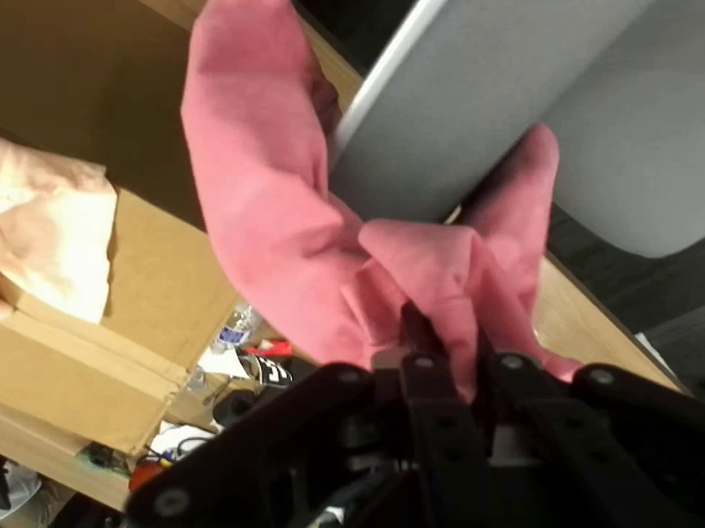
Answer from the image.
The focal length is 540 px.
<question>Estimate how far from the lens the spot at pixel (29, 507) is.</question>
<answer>Roughly 1.772 metres</answer>
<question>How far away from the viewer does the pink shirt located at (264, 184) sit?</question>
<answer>Roughly 0.185 metres</answer>
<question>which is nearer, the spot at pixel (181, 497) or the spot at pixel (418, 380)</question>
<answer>The spot at pixel (181, 497)</answer>
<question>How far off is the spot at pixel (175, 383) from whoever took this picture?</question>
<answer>Roughly 0.494 metres</answer>
